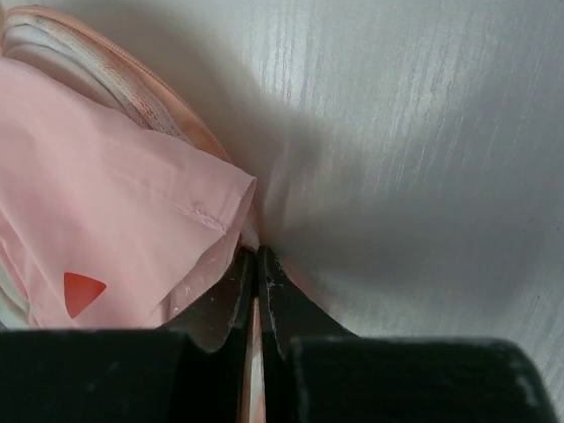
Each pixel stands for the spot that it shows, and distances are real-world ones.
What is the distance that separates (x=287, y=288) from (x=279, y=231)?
0.040m

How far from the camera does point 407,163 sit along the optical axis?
105 millimetres

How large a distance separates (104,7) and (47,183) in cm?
7.3

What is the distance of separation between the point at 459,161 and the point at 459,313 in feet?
0.145

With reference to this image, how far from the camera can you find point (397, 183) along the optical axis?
0.355 ft

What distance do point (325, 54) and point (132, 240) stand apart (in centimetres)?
8.9

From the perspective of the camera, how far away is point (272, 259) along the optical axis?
128 mm

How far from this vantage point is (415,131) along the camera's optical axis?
10.0 cm

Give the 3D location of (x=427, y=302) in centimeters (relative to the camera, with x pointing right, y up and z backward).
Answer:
(4.2, -2.7, -11.7)

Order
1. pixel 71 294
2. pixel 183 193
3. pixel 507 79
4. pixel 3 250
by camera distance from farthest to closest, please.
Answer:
pixel 3 250 > pixel 71 294 > pixel 183 193 > pixel 507 79

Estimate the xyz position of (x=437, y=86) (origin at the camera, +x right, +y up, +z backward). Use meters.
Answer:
(0.036, 0.029, -0.093)

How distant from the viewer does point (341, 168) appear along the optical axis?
117mm

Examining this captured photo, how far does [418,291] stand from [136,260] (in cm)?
9.5

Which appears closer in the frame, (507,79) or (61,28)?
(507,79)

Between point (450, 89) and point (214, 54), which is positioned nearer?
point (450, 89)

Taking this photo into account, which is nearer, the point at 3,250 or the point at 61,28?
the point at 61,28

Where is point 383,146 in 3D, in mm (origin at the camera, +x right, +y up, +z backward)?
(27, 17, -106)

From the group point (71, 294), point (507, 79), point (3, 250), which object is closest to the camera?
point (507, 79)

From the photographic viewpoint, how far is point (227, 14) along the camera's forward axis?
11.9cm

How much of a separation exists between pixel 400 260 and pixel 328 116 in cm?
4.6

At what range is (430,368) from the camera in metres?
0.033

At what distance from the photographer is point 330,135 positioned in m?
0.114

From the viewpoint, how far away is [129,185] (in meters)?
0.128
